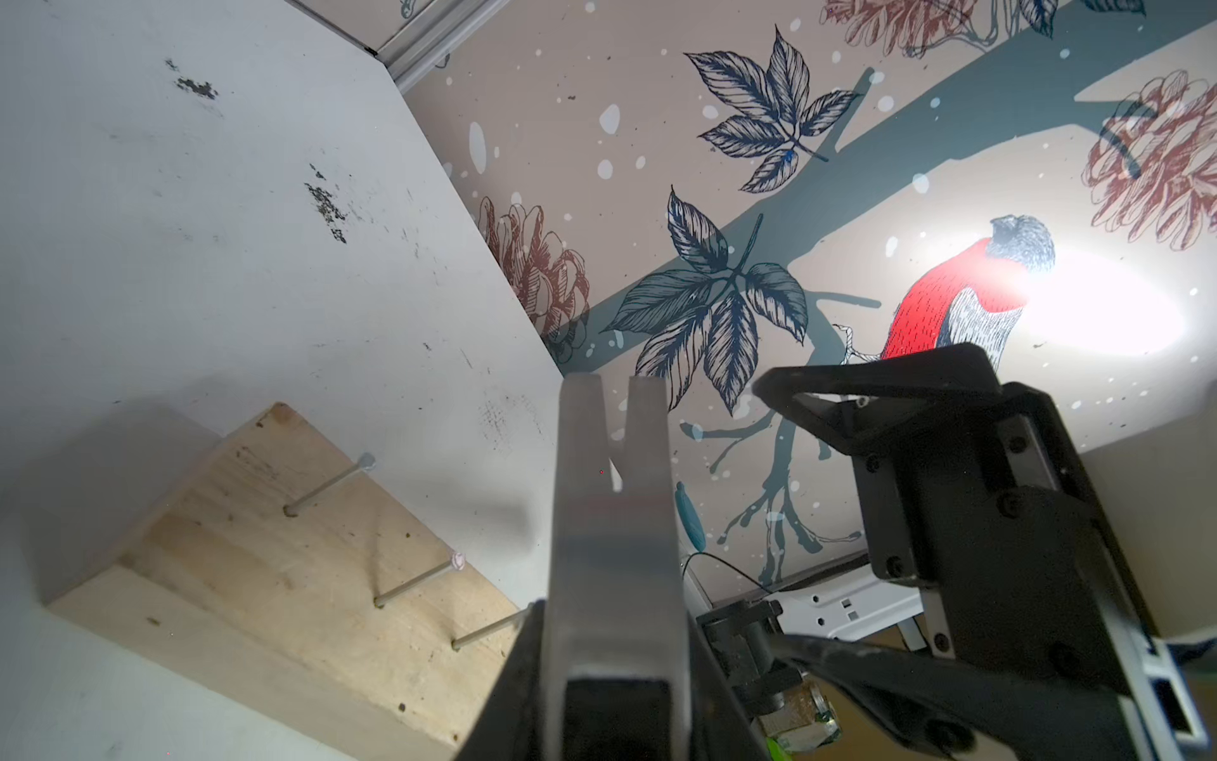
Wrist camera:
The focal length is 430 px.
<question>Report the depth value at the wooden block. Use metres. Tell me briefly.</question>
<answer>I'd estimate 0.150 m.</answer>
